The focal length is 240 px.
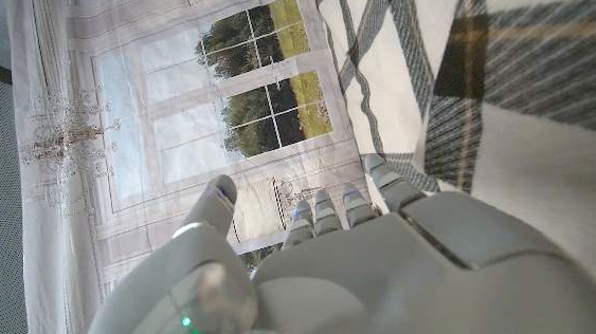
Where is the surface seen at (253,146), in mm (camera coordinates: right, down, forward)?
(-104, -44, 551)

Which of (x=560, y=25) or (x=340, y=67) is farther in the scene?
(x=340, y=67)

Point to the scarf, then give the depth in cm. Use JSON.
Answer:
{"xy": [490, 75], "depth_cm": 11.6}

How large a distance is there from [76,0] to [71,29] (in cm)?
8.1

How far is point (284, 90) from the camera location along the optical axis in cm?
56.7

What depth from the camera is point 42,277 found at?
0.534 metres

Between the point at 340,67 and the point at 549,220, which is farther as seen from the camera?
the point at 340,67

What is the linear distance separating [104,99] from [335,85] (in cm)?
58.8

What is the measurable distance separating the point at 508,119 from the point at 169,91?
65.1 centimetres

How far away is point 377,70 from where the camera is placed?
0.295 meters

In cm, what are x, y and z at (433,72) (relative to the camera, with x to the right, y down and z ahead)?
(10.2, -6.5, 18.2)

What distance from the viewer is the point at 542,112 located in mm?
97

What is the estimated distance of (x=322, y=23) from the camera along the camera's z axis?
586 millimetres

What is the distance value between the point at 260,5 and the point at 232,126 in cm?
29.6

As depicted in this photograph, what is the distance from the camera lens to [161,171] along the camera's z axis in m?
0.555

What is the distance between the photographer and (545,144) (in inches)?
3.92

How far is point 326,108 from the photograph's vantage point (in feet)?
1.815

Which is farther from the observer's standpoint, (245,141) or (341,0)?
(245,141)
